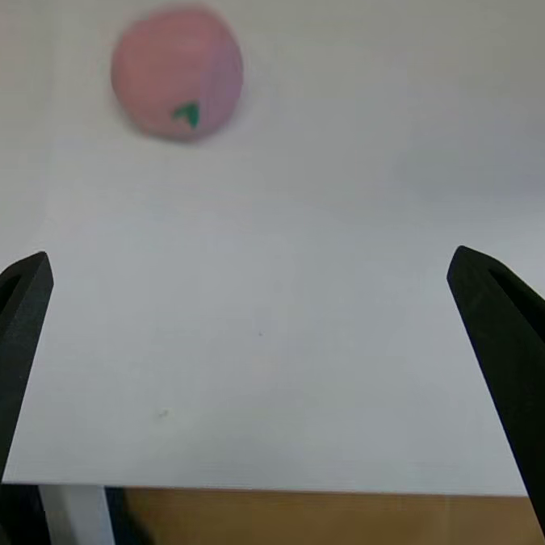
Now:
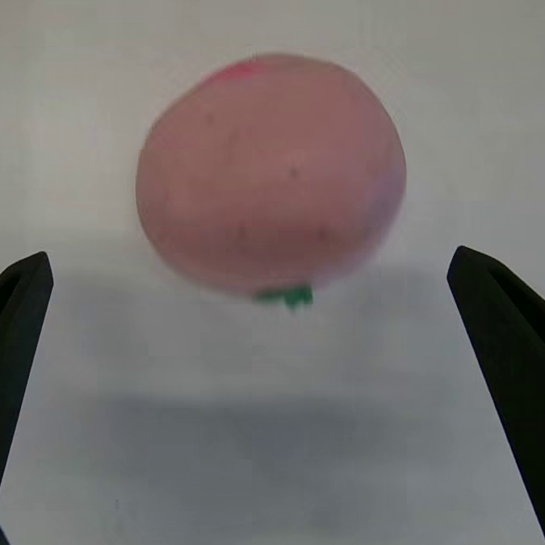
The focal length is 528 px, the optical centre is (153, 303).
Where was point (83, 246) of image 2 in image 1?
[34, 222]
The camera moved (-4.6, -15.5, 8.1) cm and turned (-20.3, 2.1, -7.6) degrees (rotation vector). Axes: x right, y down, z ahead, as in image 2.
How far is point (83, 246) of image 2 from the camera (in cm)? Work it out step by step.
In image 1: (34, 222)
Lens distortion: small
Without the rotation = (34, 222) rotated by (20.3, -2.1, 7.6) degrees = (23, -11)
Parallax in y = -11 − 246 = -257 px
Pixels from centre = -11 − 303 = -314 px
Depth = (focal length × move down − pixels from centre × move ahead) / parallax = (528 × (-15.5) − (-314) × 8.1) / (-257) = (-8184 − (-2543.4)) / (-257) = -5640.6 / (-257) = 21.9 cm
